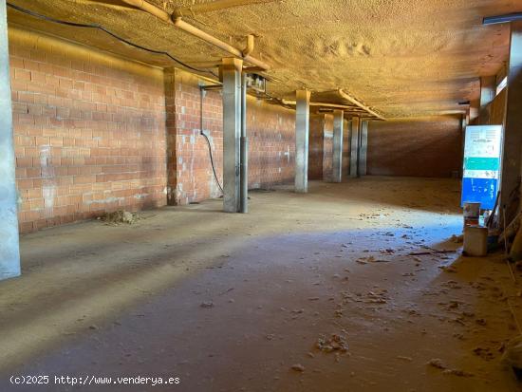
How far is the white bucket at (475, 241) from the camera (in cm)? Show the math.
Edges: (475, 225), (475, 256)
Actual size ≈ 36.4 cm
Apparent size = 256 - 225 = 31 px
Focal length ≈ 370 px
Distance from the camera = focal length · actual size / apparent size = 370 · 36.4 / 31 = 434.5 cm
